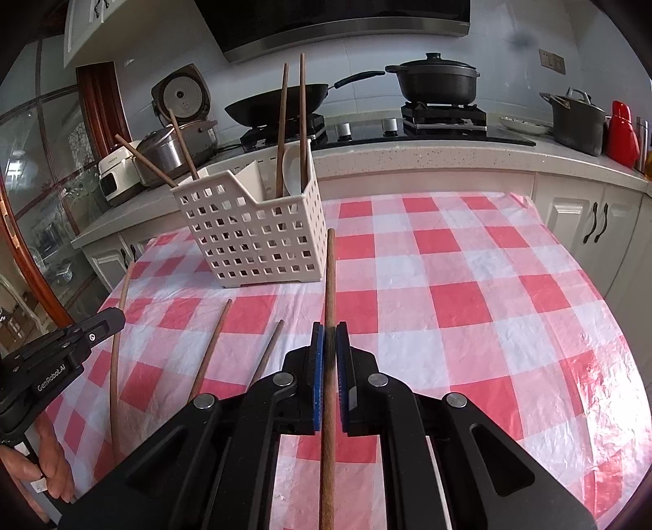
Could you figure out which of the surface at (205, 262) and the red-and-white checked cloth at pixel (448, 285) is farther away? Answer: The surface at (205, 262)
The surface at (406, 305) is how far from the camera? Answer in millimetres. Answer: 243 mm
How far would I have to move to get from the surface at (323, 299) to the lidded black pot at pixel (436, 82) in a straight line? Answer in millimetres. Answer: 597 mm
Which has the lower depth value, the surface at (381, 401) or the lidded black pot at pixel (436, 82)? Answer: The surface at (381, 401)
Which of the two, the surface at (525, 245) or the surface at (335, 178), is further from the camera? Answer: The surface at (335, 178)
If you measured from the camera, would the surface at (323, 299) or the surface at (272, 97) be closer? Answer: The surface at (323, 299)
